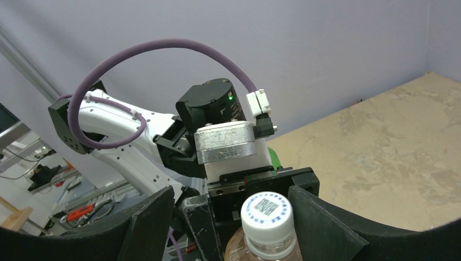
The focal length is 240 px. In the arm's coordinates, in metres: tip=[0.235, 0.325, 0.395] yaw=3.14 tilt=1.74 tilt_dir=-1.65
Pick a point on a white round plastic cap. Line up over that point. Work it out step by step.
White round plastic cap: at (268, 222)
Spot straight below the gripper: below the picture
Error right in the picture ≈ 0.020 m
Error up in the picture ≈ -0.028 m, ignoring height (the point only appears above the landing spot because of the viewpoint)
Picture right, in the arm's axes = (cos(yaw), sin(yaw)) = (cos(3.14), sin(3.14)) = (-1.000, 0.002)
Picture up, in the arm's axes = (-sin(yaw), cos(yaw)) = (-0.002, -1.000)
Move = error right · picture right + error up · picture up = 0.020 · (-1.000, 0.002) + (-0.028) · (-0.002, -1.000) = (-0.020, 0.028) m
Target = tip + move = (0.235, 0.325) + (-0.020, 0.028) = (0.215, 0.353) m
Distance to move = √((-0.020)² + 0.028²) = 0.034 m
Lined up before the move (within 0.02 m)? 0.034 ≥ 0.02, so no
